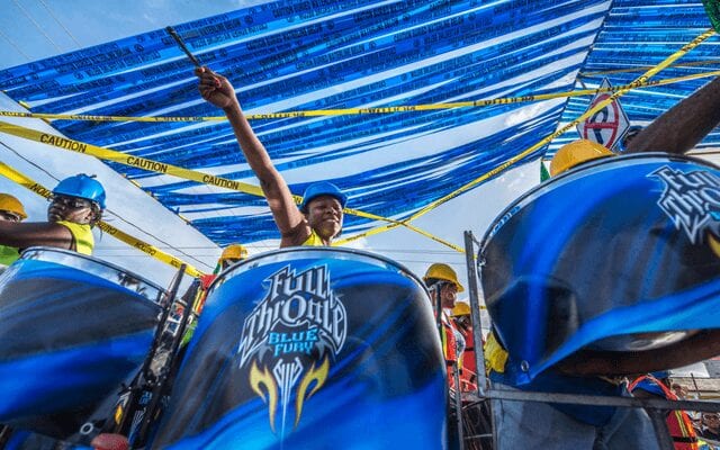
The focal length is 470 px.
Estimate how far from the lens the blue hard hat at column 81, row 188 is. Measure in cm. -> About 226 cm
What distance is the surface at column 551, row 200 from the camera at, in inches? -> About 51 in
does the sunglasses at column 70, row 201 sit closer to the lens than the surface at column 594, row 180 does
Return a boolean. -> False
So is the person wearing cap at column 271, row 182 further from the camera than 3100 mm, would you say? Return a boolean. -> False
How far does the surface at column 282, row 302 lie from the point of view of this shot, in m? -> About 1.25 m
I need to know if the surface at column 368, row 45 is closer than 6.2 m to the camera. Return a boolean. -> True
